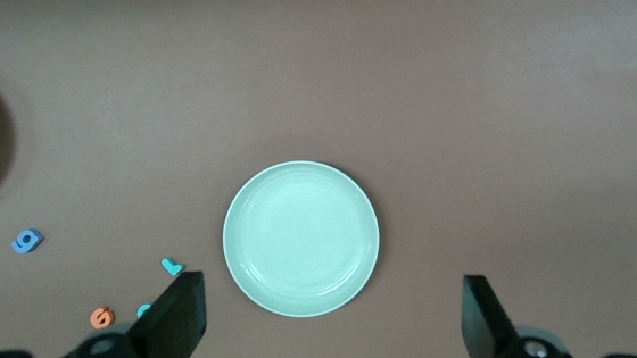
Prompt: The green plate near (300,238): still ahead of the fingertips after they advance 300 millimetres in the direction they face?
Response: Yes

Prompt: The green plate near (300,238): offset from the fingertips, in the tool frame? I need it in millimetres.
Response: left by 72, down by 137 and forward by 402

